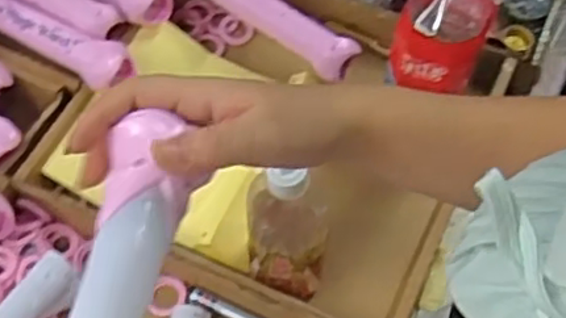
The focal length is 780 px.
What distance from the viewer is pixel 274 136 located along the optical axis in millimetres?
361

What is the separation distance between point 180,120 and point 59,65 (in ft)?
1.420

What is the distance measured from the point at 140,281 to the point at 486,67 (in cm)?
54.7

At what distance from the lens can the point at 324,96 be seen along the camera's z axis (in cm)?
39.5

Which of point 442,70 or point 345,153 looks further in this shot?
point 442,70

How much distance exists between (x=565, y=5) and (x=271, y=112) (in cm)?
58.6

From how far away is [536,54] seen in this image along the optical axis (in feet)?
2.669

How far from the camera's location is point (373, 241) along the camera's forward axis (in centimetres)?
70.8

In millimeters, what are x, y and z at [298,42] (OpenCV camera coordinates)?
(15, -117, 786)

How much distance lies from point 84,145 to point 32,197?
36.8cm

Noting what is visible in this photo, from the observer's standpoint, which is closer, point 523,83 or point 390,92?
point 390,92

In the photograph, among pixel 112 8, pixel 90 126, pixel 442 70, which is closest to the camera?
pixel 90 126

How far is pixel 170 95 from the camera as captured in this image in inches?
14.88

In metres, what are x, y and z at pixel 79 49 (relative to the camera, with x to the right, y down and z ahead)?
(-0.195, -0.105, 0.748)

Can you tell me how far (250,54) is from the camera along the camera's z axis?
33.08 inches

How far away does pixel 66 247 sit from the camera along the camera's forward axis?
0.723m

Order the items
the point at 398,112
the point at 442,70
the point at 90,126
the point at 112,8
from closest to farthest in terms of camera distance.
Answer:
the point at 90,126
the point at 398,112
the point at 442,70
the point at 112,8

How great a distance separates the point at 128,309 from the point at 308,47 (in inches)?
19.48

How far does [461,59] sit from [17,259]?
17.11 inches

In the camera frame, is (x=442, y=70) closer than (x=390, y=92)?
No

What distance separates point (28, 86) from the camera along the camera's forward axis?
0.776 meters

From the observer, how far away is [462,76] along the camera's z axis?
68.0 cm

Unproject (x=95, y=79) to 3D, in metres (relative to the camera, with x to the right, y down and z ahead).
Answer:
(-0.178, -0.075, 0.738)
